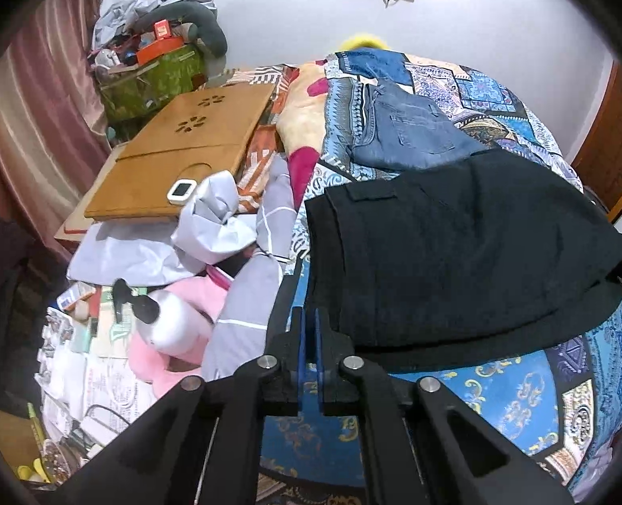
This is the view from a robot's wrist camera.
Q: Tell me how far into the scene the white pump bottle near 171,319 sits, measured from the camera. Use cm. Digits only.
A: 21.4
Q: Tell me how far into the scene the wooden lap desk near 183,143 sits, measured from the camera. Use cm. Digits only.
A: 41.0
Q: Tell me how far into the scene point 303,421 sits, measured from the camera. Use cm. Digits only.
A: 11.5
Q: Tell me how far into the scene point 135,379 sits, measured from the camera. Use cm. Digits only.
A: 26.4
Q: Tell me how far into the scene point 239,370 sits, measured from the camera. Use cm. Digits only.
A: 7.2
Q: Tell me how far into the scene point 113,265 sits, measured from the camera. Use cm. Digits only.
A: 35.5
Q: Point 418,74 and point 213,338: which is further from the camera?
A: point 418,74
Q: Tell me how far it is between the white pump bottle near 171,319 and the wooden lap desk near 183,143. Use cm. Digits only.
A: 36.5
